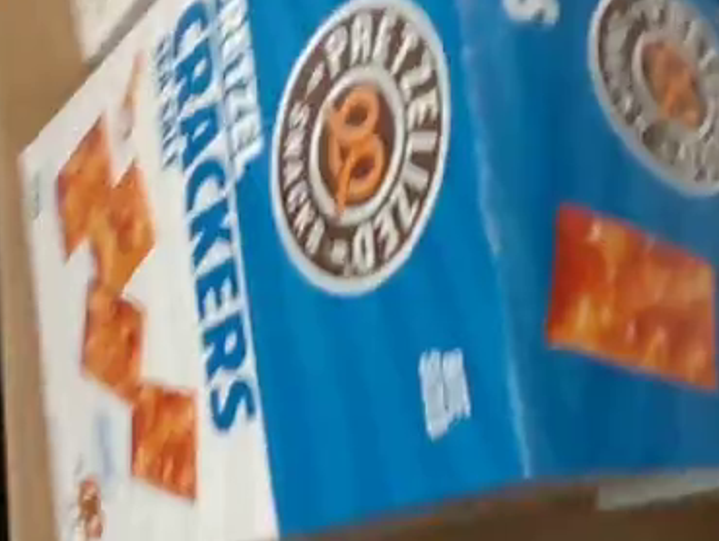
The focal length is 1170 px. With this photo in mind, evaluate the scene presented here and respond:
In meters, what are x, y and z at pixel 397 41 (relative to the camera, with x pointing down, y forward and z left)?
(-0.042, 0.216, -0.007)

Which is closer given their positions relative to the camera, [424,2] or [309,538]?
[424,2]

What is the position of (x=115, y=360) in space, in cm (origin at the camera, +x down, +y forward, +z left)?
(2.4, 30.9, 6.5)

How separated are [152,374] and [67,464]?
0.067 meters

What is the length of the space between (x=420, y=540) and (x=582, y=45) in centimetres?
24.7

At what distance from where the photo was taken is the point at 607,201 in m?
0.198

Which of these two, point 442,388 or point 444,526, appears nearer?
point 442,388

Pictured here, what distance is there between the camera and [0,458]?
36.5 cm

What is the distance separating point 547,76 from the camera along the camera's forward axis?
7.94 inches

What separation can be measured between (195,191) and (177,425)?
5.6 centimetres

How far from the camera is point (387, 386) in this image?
0.209 metres

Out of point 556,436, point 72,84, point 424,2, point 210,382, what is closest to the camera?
point 556,436

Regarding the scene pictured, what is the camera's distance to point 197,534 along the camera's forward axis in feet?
0.889

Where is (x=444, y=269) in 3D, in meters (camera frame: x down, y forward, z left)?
(0.000, 0.199, -0.014)

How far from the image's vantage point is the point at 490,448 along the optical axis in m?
0.185

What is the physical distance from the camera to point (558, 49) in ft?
0.671

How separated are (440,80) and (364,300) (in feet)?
0.140

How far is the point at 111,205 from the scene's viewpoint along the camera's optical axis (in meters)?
0.313

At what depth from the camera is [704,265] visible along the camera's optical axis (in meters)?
0.205

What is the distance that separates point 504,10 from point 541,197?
0.034 meters

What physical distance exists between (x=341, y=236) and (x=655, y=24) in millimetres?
70

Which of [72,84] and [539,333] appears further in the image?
[72,84]

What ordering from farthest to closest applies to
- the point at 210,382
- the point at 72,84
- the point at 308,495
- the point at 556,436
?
the point at 72,84, the point at 210,382, the point at 308,495, the point at 556,436
